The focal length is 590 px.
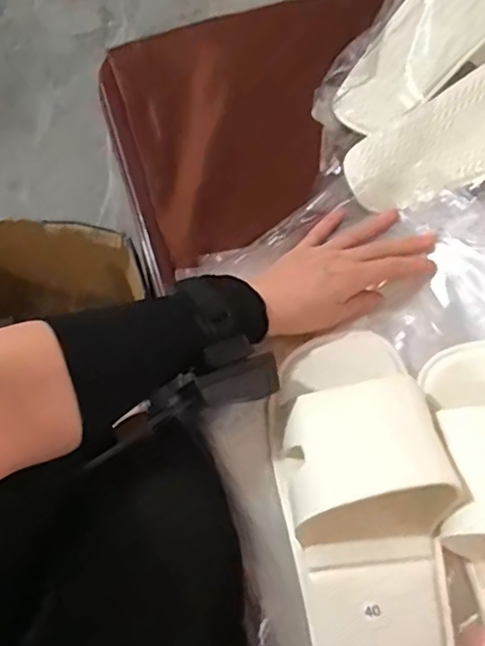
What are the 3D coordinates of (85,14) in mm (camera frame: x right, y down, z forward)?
(-432, -842, 1591)

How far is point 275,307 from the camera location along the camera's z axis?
457 millimetres

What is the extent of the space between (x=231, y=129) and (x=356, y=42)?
14.6 centimetres

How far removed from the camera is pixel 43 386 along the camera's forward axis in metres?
0.33

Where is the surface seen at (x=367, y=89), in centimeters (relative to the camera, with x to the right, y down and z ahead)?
(11.3, -21.6, 56.8)

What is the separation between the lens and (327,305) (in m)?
0.48

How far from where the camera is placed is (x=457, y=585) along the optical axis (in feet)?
1.45

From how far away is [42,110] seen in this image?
1625mm

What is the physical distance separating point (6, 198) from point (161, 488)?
1139mm

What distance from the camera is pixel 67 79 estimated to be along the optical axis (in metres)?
1.61

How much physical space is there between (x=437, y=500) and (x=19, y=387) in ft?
0.92

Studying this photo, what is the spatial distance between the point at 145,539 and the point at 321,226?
0.30 meters

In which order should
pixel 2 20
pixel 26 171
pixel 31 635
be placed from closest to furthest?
pixel 31 635 < pixel 26 171 < pixel 2 20

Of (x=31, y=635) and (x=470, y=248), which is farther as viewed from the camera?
(x=470, y=248)

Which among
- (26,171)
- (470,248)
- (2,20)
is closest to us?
(470,248)

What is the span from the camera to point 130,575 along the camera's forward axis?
43.1 cm

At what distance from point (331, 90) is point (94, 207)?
93.6cm

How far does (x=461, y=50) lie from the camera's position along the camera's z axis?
0.56 m

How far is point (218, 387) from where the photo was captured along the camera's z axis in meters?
0.41

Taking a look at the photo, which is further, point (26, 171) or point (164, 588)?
point (26, 171)

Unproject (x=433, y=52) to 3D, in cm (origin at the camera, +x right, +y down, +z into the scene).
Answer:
(16.8, -24.1, 55.4)

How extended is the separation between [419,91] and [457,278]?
17.9 cm

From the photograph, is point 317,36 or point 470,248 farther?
point 317,36
